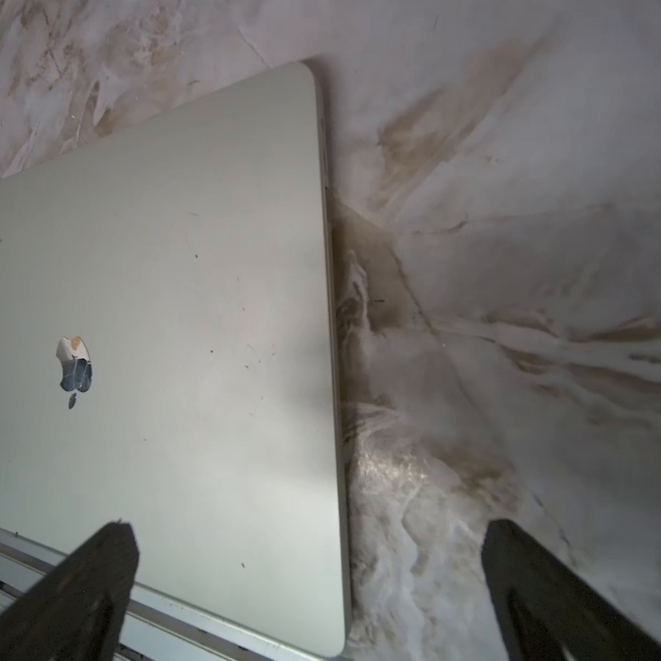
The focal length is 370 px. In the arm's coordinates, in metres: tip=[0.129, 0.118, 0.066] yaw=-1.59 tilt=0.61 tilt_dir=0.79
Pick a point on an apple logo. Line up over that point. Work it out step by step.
Apple logo: pixel (74, 356)
Where the gripper would land: (377, 459)
Gap right in the picture ≈ -0.180 m
Gap up in the picture ≈ 0.028 m
Picture right, in the arm's axes = (cos(yaw), sin(yaw)) = (cos(-1.59), sin(-1.59)) = (-0.019, -1.000)
Picture up, in the arm's axes = (-sin(yaw), cos(yaw)) = (1.000, -0.019)
Move = gap right * picture right + gap up * picture up = -0.180 * (-0.019, -1.000) + 0.028 * (1.000, -0.019) = (0.031, 0.179) m
Target = tip + move = (0.129, 0.118) + (0.031, 0.179) = (0.160, 0.297) m
Distance to move = sqrt(0.031^2 + 0.179^2) = 0.182 m
Lined up to begin with (within 0.02 m)? 0.182 >= 0.02, so no
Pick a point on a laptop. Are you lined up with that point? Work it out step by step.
Laptop: pixel (136, 285)
Where the gripper would land: (377, 459)
Gap right in the picture ≈ -0.125 m
Gap up in the picture ≈ 0.065 m
Picture right, in the arm's axes = (cos(yaw), sin(yaw)) = (cos(-1.59), sin(-1.59)) = (-0.019, -1.000)
Picture up, in the arm's axes = (-sin(yaw), cos(yaw)) = (1.000, -0.019)
Move = gap right * picture right + gap up * picture up = -0.125 * (-0.019, -1.000) + 0.065 * (1.000, -0.019) = (0.067, 0.124) m
Target = tip + move = (0.129, 0.118) + (0.067, 0.124) = (0.196, 0.242) m
Distance to move = sqrt(0.067^2 + 0.124^2) = 0.141 m
Lined up (within 0.02 m)? 0.141 >= 0.02, so no
